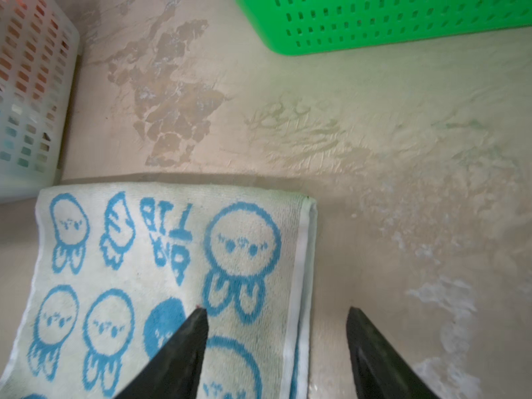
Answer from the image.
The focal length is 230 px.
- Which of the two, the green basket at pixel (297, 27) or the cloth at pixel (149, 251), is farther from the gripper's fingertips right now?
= green basket
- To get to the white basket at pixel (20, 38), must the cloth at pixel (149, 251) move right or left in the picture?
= left
